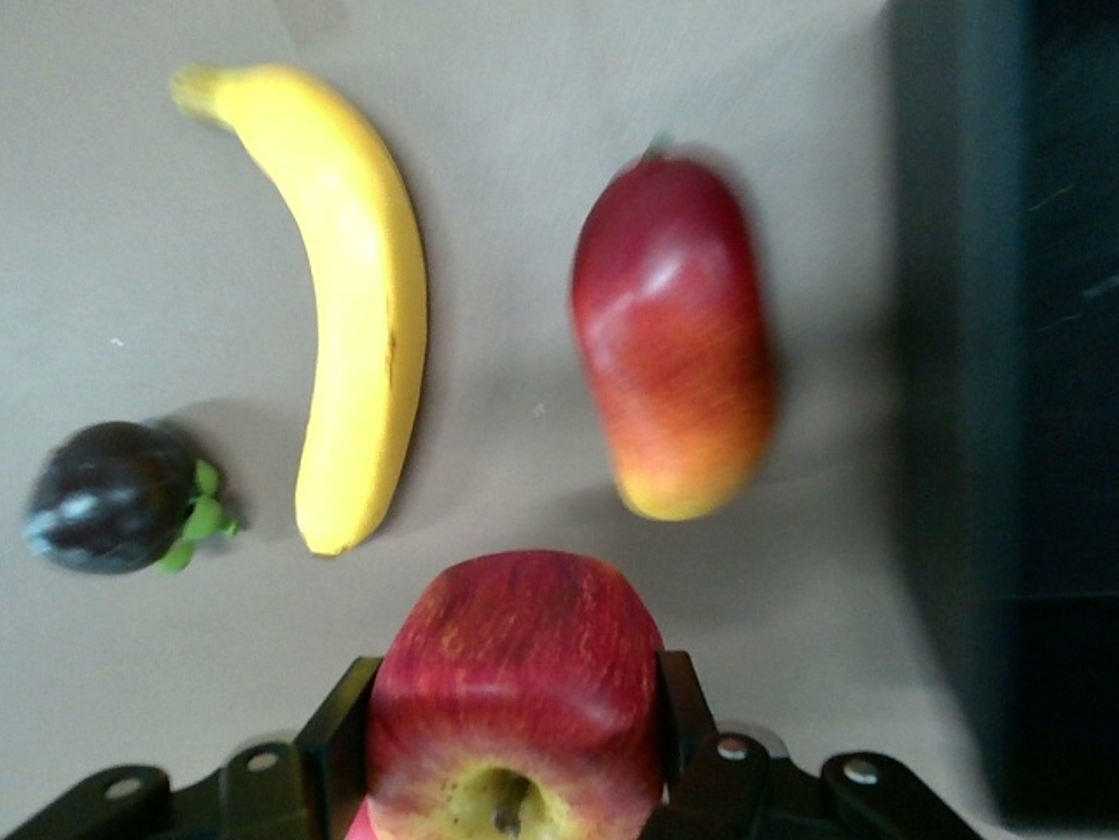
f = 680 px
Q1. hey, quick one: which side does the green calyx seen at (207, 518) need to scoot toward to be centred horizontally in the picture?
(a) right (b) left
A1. a

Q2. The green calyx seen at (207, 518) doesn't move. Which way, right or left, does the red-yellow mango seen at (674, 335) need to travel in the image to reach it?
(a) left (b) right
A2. a

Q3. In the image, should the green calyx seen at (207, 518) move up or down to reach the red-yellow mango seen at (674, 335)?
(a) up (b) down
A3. a

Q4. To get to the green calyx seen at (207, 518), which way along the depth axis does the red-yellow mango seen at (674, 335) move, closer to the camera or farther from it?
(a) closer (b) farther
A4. b

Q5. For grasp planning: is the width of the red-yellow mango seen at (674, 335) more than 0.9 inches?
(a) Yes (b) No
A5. a

